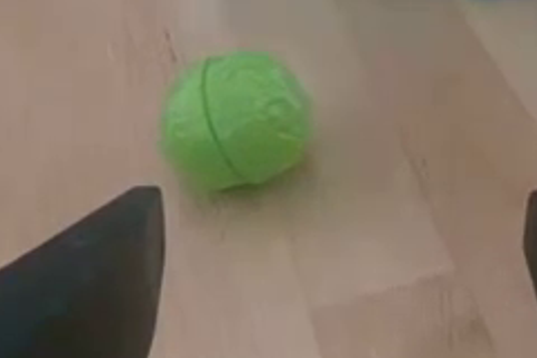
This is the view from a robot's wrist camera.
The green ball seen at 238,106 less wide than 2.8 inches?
Yes
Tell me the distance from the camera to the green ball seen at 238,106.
Roughly 9.5 inches.
